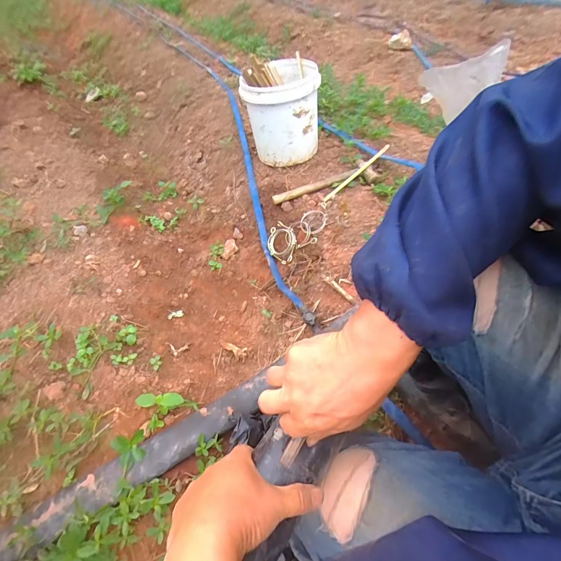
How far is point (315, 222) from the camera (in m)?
0.946
